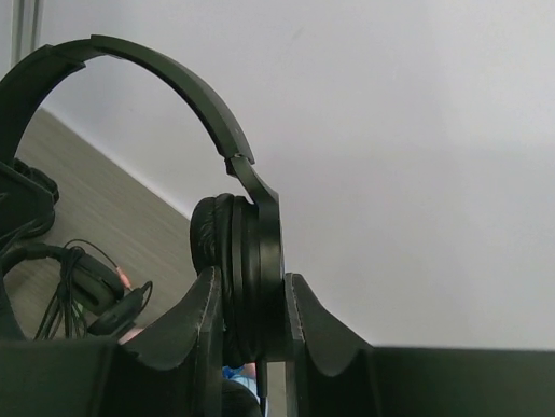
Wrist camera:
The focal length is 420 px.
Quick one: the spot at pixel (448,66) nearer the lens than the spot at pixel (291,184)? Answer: yes
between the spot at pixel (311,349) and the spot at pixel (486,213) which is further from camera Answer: the spot at pixel (486,213)
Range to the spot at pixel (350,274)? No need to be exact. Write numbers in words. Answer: seven hundred fifteen millimetres
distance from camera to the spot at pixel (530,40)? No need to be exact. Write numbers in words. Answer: four hundred sixty-five millimetres
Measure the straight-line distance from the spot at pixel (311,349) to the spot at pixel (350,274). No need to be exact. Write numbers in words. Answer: six hundred fifty-five millimetres
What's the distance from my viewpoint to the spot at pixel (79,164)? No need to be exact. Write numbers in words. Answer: seven hundred twenty-eight millimetres
